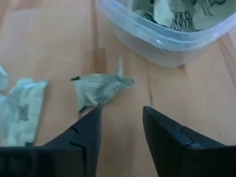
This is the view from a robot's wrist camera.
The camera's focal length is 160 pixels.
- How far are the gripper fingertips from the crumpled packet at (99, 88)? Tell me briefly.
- Distance is 0.027 m.
